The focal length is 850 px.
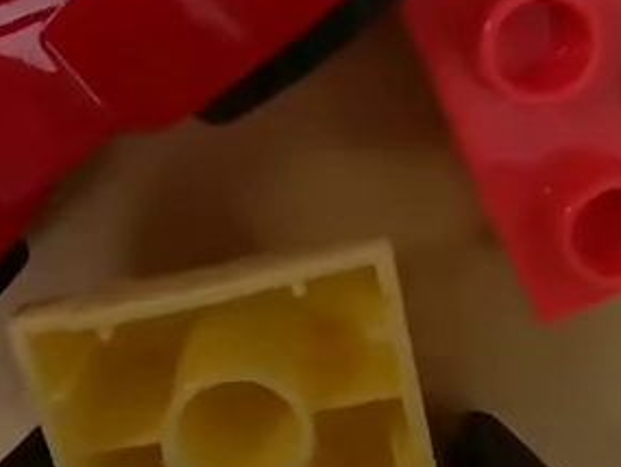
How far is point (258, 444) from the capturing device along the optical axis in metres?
0.07

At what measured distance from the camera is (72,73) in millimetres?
62

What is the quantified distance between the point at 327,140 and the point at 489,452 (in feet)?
0.11

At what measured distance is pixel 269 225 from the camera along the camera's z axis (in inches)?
3.67

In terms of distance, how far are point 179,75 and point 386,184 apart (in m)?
0.04

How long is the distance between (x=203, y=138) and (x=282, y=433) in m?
0.03

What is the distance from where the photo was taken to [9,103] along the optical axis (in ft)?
0.21

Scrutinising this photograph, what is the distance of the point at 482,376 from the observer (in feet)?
0.33

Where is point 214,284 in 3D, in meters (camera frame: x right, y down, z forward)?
(-0.008, 0.004, 0.070)

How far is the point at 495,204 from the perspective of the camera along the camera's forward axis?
7.1cm

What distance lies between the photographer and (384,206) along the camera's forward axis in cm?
9.3

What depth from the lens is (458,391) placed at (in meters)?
0.10

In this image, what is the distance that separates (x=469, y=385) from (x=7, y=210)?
0.06m

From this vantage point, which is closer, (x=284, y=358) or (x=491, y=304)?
(x=284, y=358)

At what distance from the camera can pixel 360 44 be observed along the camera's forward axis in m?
0.09

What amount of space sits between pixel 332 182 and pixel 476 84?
2.7 cm

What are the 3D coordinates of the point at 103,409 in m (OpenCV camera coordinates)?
(-0.018, 0.015, 0.076)

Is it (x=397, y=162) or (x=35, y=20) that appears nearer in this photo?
(x=35, y=20)

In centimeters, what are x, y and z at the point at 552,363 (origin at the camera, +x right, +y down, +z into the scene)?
(2.7, 1.5, 10.1)
